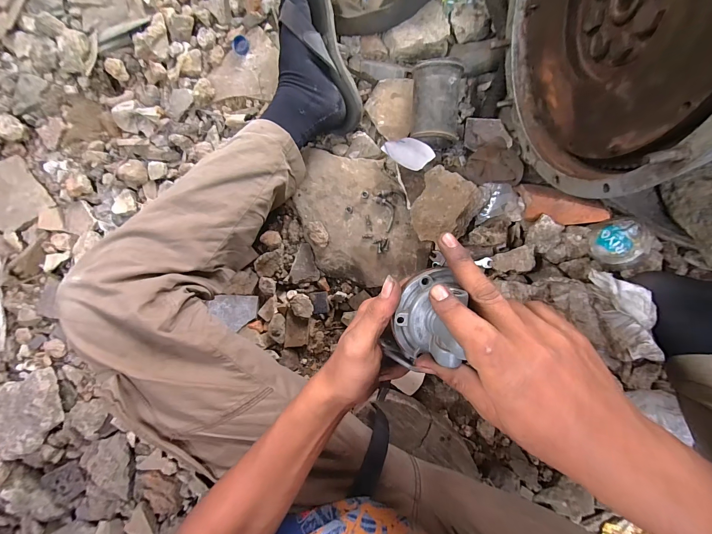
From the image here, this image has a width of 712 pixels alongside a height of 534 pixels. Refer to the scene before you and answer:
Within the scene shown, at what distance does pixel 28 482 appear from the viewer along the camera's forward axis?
23.18 inches

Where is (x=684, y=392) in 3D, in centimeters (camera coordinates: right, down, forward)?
(40.7, 15.6, 38.0)

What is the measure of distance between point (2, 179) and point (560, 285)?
993 mm

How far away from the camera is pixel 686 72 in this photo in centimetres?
23.6

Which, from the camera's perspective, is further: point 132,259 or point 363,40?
point 363,40

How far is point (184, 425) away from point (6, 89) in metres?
0.76

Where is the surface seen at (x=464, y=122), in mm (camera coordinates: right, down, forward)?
(189, -251, 535)

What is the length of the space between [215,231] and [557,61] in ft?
1.53

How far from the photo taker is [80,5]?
0.59 metres

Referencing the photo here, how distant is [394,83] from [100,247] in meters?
0.51

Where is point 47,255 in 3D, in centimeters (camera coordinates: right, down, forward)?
(-58.3, -2.1, 58.0)

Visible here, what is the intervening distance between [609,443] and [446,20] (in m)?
0.60

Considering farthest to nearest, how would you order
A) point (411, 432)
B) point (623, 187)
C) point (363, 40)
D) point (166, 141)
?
point (166, 141)
point (363, 40)
point (411, 432)
point (623, 187)

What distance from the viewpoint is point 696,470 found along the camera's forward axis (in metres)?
0.17

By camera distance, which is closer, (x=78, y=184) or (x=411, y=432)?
(x=411, y=432)

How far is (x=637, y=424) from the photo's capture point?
7.13 inches

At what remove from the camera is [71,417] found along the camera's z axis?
577mm

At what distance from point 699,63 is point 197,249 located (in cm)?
49.2

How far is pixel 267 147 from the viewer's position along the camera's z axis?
45.0 centimetres

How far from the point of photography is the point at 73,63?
584 millimetres

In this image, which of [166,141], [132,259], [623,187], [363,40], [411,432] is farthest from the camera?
[166,141]

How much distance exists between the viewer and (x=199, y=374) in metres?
0.34

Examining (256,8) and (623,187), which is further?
(256,8)
